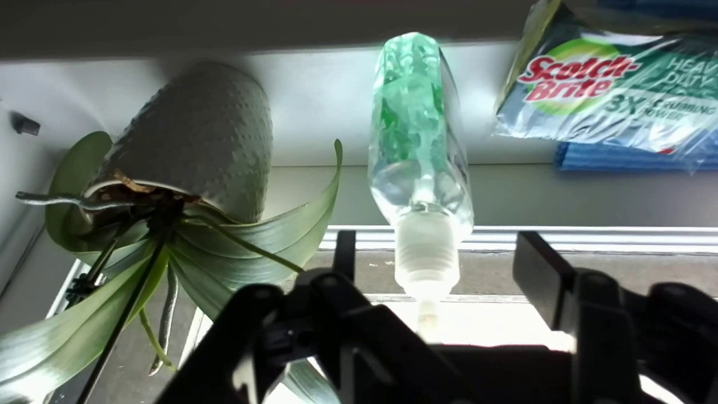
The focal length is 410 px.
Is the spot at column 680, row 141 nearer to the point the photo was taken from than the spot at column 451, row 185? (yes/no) no
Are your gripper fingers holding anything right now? No, they're empty.
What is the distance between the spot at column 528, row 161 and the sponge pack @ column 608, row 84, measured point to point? 3.5 inches
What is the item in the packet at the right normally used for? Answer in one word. Scrubbing
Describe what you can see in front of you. The view looks upside down, with a potted plant on the left, a clear pump bottle with green on it in the middle, and a Scotch-Brite packet on the right. They are on a white surface beside what looks like a window, with bright light coming through. Your black gripper fingers show at the bottom of the view.
